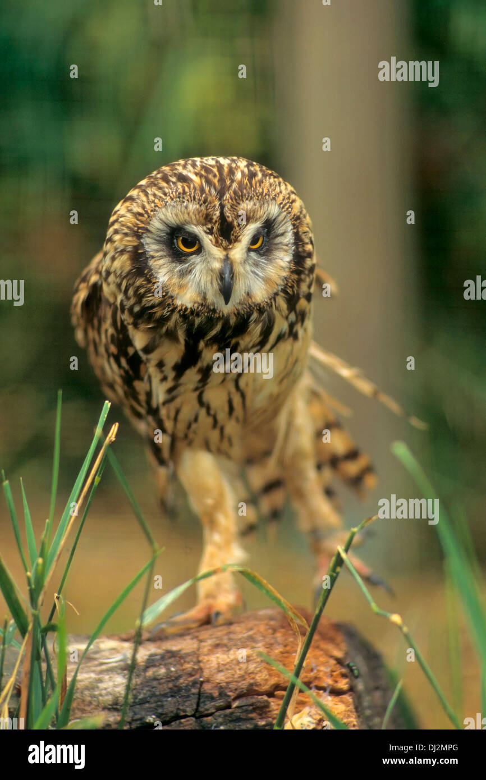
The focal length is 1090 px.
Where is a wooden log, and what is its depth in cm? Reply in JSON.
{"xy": [232, 678], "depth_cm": 69.8}
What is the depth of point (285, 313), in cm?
77.4
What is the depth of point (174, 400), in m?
0.824
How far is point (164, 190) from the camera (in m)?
0.711
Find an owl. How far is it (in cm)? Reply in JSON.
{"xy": [220, 356], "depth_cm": 77.5}
